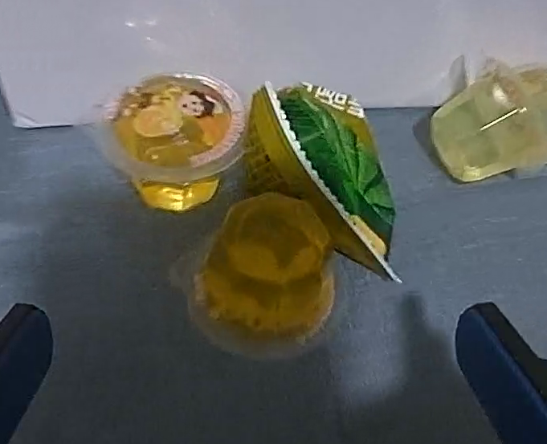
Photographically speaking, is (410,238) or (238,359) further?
(410,238)

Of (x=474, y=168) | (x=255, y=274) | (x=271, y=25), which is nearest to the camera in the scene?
(x=255, y=274)

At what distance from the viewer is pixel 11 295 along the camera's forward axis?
133mm

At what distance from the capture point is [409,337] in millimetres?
145

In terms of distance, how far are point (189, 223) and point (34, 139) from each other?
69 millimetres

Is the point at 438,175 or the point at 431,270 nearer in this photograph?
the point at 431,270

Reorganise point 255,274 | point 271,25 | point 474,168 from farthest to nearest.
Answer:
point 474,168, point 271,25, point 255,274

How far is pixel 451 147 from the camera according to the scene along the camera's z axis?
0.17m

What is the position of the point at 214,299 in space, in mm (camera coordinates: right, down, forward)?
(-16, 22, 136)

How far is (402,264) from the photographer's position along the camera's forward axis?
15.8cm

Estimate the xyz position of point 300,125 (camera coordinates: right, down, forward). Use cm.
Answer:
(0.7, -2.5, 12.9)

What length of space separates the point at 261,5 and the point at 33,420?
138 millimetres

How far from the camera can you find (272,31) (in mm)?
151

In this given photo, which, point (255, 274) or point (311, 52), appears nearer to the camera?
point (255, 274)

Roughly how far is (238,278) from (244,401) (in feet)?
0.12

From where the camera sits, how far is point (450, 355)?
0.14 meters

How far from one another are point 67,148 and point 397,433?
144mm

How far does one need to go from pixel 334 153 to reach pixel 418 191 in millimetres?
57

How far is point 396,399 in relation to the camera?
0.13 metres

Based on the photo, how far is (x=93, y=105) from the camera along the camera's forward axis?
6.45 inches

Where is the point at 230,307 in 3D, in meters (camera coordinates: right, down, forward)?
(-0.012, 0.023, 0.132)

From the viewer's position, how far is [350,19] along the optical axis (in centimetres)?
15.1

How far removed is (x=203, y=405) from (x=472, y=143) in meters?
0.13
